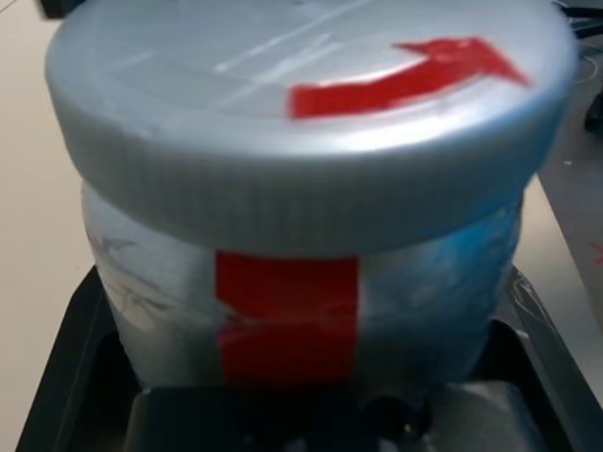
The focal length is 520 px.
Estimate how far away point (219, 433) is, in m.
0.061
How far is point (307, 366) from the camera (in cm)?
6.5
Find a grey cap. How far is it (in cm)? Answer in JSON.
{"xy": [222, 36], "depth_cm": 6.5}
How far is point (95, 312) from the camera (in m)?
0.090
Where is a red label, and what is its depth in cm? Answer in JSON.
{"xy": [289, 320], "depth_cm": 6.2}
